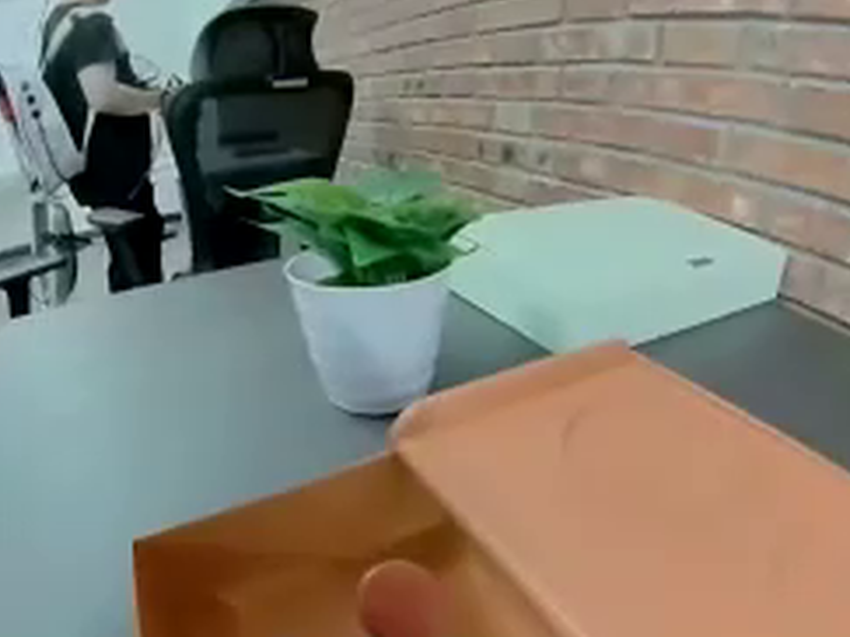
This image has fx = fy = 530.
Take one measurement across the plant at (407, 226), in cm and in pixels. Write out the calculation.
Actual size ~ 12.9 cm
Edges: (286, 239), (474, 220)
Size in pixels = sqrt((474 - 286)**2 + (239 - 220)**2) = 189 px
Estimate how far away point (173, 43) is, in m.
3.589
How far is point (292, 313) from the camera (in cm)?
54.8
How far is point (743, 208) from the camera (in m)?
0.547
